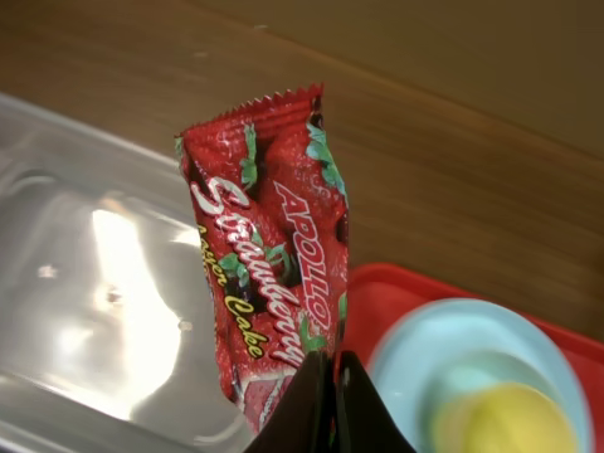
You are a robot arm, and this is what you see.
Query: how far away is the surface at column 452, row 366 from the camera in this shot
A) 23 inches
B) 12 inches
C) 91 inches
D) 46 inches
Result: B) 12 inches
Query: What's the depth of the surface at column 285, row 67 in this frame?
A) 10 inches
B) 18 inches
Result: B) 18 inches
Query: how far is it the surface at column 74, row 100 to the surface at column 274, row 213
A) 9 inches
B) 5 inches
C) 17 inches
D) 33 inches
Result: C) 17 inches
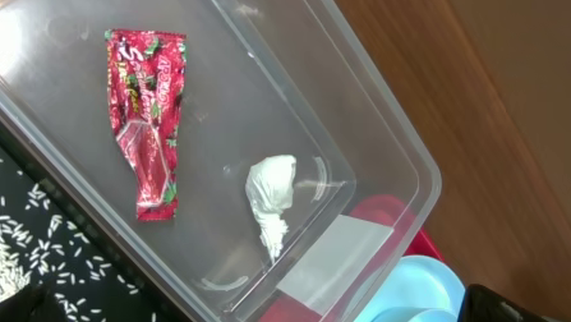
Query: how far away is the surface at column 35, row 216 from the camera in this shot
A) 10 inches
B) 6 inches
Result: A) 10 inches
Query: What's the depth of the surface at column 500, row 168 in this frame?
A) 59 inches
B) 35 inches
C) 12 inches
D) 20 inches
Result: D) 20 inches
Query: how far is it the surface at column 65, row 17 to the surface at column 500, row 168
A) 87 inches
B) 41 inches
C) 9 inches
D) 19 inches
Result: D) 19 inches
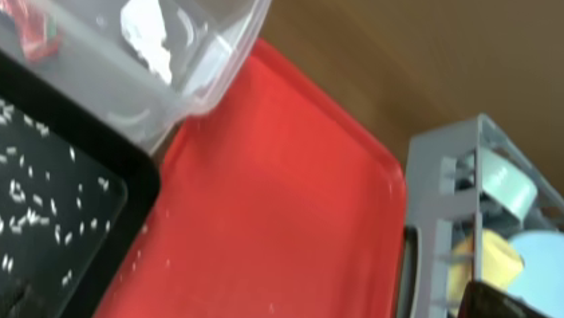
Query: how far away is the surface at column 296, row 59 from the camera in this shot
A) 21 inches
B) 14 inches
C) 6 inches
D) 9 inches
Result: A) 21 inches
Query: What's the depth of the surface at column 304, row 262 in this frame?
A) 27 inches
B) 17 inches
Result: B) 17 inches
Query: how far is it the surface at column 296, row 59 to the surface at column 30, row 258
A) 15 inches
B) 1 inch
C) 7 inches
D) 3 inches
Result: A) 15 inches
